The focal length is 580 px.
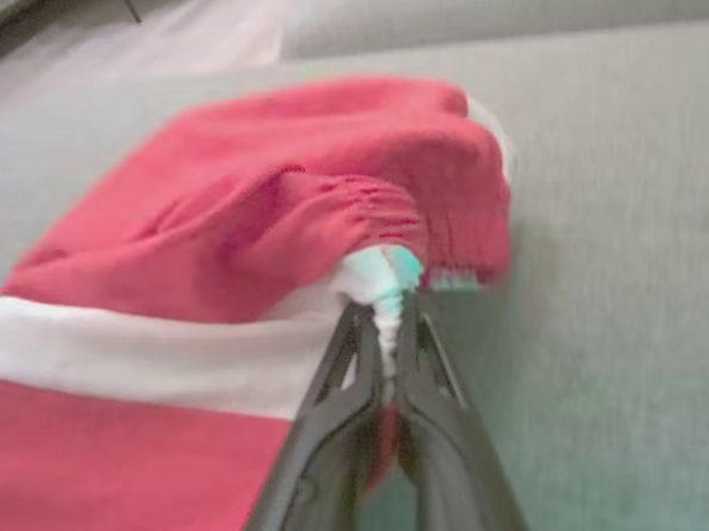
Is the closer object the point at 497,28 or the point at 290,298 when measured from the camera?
the point at 290,298

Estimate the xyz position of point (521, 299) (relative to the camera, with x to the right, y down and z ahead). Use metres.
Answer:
(0.054, 0.011, 0.185)

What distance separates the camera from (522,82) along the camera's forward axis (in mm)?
291

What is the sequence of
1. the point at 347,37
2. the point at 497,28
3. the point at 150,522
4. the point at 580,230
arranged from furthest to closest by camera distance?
1. the point at 347,37
2. the point at 497,28
3. the point at 580,230
4. the point at 150,522

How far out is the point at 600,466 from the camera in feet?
0.47

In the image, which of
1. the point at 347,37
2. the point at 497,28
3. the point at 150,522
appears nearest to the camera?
the point at 150,522

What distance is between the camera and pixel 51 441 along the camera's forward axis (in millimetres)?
135

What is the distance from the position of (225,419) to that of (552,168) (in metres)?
0.16

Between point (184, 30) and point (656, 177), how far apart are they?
6.094 ft

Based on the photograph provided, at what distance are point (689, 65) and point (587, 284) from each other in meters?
0.15

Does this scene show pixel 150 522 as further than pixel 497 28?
No

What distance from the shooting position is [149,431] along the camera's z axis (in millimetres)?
130

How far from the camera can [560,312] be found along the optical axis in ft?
0.58

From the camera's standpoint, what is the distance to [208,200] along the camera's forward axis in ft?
0.43

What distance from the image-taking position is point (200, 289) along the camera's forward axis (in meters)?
0.13

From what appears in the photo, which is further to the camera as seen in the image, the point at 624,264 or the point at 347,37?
the point at 347,37

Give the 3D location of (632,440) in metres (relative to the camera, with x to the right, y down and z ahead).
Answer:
(0.071, 0.045, 0.144)

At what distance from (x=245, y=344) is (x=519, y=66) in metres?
0.24

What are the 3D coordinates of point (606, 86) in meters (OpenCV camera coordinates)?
(0.117, -0.083, 0.264)

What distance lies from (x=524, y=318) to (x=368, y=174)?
79 millimetres

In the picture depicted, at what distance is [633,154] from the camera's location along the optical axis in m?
0.22

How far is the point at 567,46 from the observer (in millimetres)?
310

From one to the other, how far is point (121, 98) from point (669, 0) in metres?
0.43
